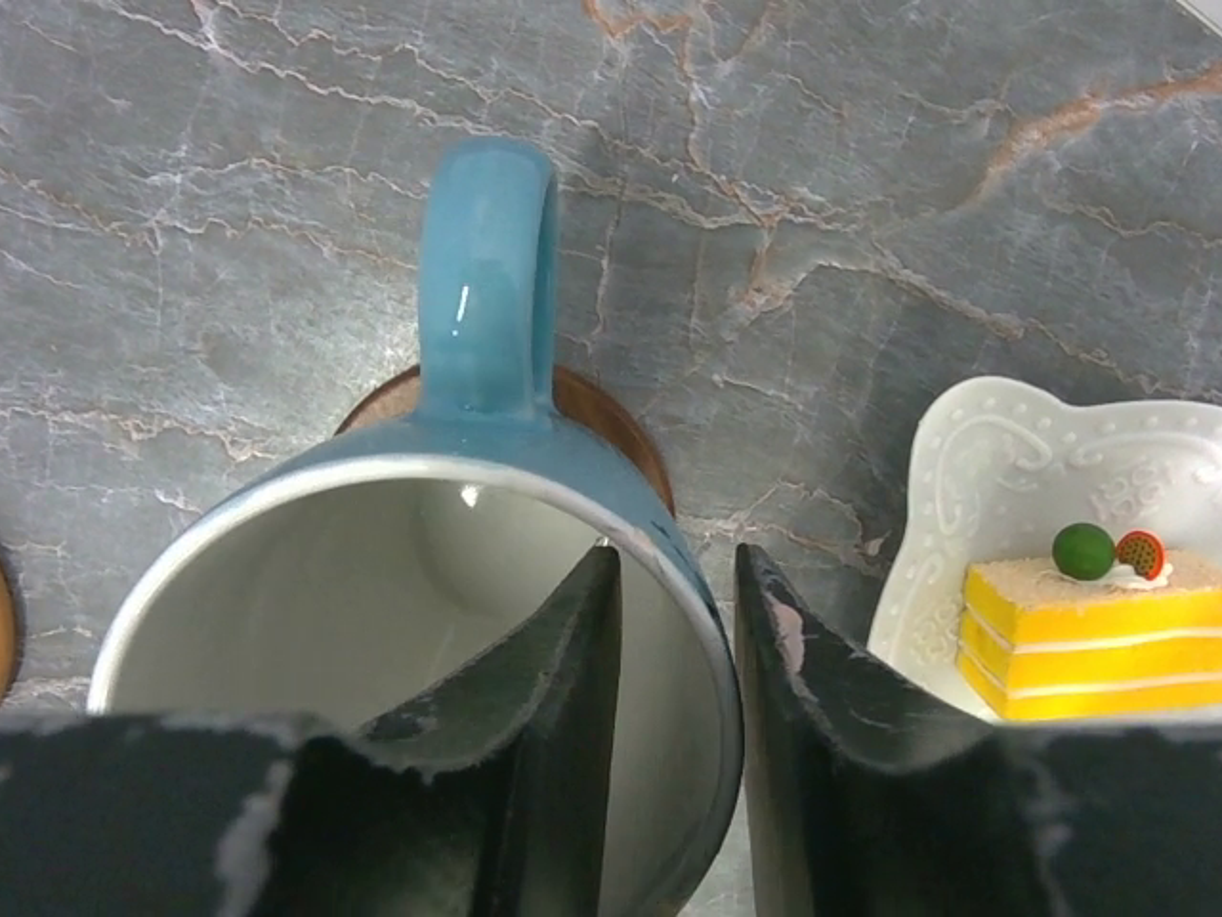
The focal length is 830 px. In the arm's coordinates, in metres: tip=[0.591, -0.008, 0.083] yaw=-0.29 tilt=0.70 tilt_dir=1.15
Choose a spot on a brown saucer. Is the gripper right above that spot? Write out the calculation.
Brown saucer: at (604, 405)
Where the gripper would land: (650, 490)
Gap right in the image ~ -0.011 m
Gap up in the image ~ 0.021 m
Image right, in the arm's axes = (cos(yaw), sin(yaw)) = (cos(-0.29), sin(-0.29)) = (0.958, -0.286)
Image up, in the arm's axes = (-sin(yaw), cos(yaw)) = (0.286, 0.958)
Move = gap right * image right + gap up * image up = -0.011 * (0.958, -0.286) + 0.021 * (0.286, 0.958) = (-0.005, 0.023) m
Goal = tip + move = (0.591, -0.008) + (-0.005, 0.023) = (0.586, 0.015) m
Distance to move = sqrt((-0.005)**2 + 0.023**2) = 0.024 m
Lined up (within 0.02 m)? 0.024 >= 0.02, so no
